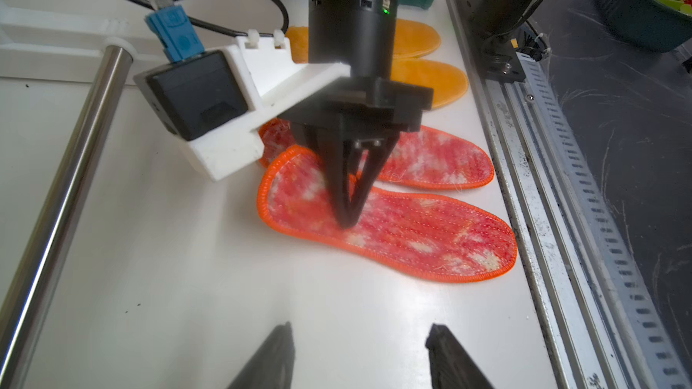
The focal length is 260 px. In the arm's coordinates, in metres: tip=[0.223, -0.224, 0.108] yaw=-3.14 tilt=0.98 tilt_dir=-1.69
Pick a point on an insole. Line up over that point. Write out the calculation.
Insole: pixel (429, 235)
Spot straight below the gripper: (337, 339)
Gap right in the picture ≈ 0.077 m
Gap up in the picture ≈ 0.076 m
Picture right, in the arm's axes = (cos(yaw), sin(yaw)) = (cos(-3.14), sin(-3.14)) = (-1.000, -0.002)
Picture up, in the arm's axes = (-sin(yaw), cos(yaw)) = (0.002, -1.000)
Move = gap right × picture right + gap up × picture up = 0.077 × (-1.000, -0.002) + 0.076 × (0.002, -1.000) = (-0.077, -0.076) m
New position = tip + move = (0.223, -0.224) + (-0.077, -0.076) = (0.146, -0.300) m
Length of the move = √((-0.077)² + (-0.076)²) = 0.108 m
Lined up before the move (within 0.02 m)? 0.108 ≥ 0.02, so no
